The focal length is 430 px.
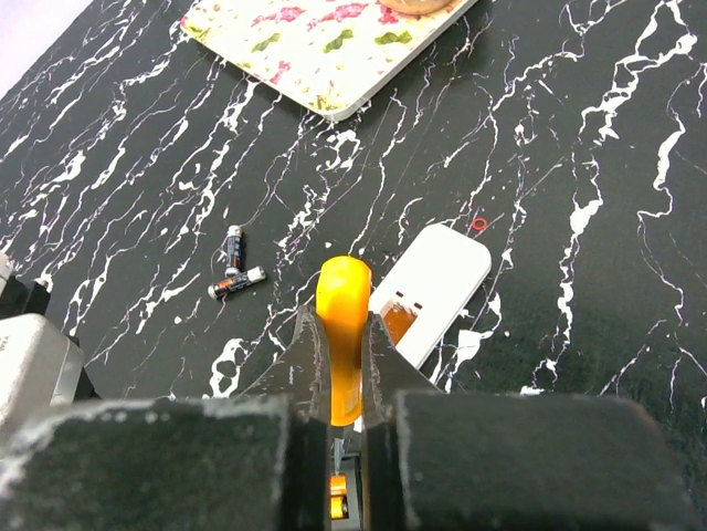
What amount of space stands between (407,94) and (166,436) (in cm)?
36.9

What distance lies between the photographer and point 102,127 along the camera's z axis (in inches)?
18.54

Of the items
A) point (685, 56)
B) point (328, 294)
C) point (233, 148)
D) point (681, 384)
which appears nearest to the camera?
point (328, 294)

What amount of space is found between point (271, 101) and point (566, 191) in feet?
0.903

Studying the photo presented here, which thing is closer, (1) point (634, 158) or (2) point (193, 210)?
(1) point (634, 158)

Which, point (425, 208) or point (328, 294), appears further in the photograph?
point (425, 208)

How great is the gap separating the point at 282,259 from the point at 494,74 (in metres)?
0.223

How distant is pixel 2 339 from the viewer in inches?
4.80

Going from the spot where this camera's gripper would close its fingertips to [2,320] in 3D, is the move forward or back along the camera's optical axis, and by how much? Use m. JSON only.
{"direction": "back", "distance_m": 0.022}

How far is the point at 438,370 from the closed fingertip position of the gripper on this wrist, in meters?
0.119

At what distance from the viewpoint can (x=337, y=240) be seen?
0.313 m

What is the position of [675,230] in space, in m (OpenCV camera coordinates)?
(0.185, -0.023, 0.249)

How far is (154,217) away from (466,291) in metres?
0.281

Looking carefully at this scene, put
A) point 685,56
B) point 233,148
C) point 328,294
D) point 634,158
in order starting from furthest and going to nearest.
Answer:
point 233,148
point 685,56
point 634,158
point 328,294

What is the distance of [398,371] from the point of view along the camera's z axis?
0.308 feet

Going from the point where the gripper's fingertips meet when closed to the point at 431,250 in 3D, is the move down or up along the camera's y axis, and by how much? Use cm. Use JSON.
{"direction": "up", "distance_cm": 3.2}

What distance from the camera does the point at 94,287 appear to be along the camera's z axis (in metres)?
0.362

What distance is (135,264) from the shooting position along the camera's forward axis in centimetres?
36.0

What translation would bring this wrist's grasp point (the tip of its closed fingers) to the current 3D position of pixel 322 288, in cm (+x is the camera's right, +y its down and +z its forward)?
(-0.8, -1.4, -2.7)

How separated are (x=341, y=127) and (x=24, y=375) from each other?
298mm

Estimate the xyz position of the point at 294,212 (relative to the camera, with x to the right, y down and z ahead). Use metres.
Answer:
(-0.049, -0.044, 0.337)

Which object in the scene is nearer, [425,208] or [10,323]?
[10,323]

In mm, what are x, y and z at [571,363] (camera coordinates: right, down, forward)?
(116, 50, 233)

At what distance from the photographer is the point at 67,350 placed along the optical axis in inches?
5.57

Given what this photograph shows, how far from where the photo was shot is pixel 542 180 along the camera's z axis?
0.947 feet

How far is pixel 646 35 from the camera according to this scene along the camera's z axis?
319mm

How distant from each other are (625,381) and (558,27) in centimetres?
28.6
